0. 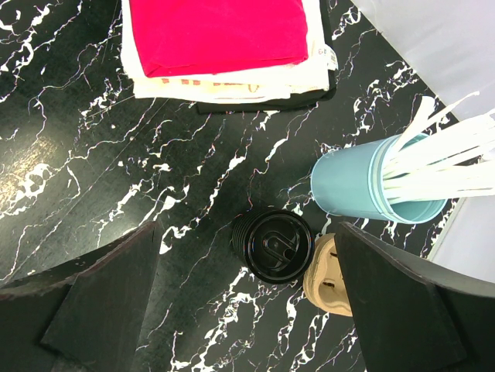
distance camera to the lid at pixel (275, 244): 380 millimetres
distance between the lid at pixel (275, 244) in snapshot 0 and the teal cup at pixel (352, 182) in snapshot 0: 124 millimetres
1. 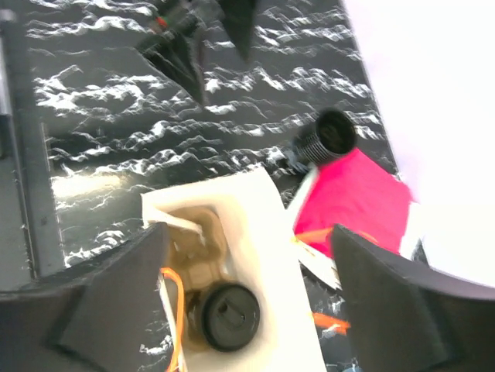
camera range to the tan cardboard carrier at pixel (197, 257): 498 millimetres
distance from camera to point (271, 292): 362 millimetres
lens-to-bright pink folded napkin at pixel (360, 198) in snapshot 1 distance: 586 millimetres
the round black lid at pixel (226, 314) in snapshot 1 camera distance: 389 millimetres
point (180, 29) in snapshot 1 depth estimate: 248 millimetres
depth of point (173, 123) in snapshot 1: 553 millimetres
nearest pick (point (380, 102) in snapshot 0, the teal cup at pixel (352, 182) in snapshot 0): the teal cup at pixel (352, 182) in snapshot 0
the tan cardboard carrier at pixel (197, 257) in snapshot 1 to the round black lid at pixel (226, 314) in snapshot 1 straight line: 132 millimetres
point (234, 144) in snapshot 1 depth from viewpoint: 585 millimetres
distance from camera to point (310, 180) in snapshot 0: 478 millimetres
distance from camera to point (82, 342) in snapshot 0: 81 millimetres
